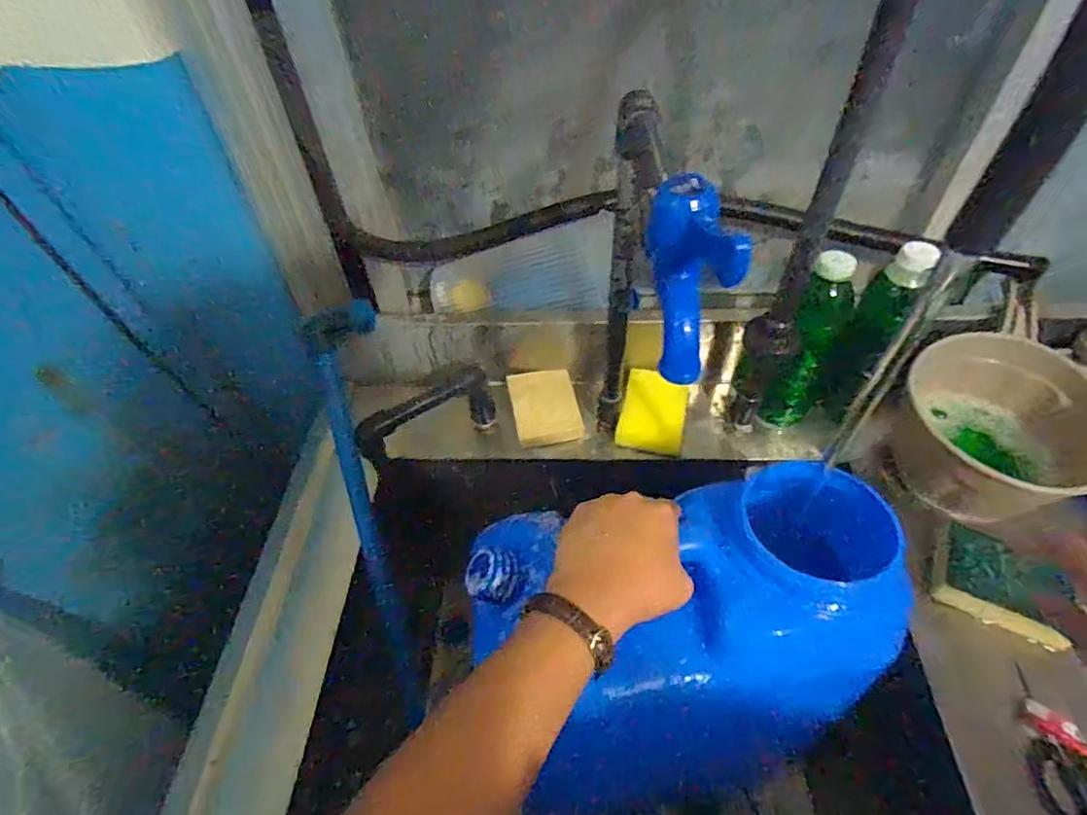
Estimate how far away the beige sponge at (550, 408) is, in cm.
64.7
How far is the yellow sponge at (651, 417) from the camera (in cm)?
63.1
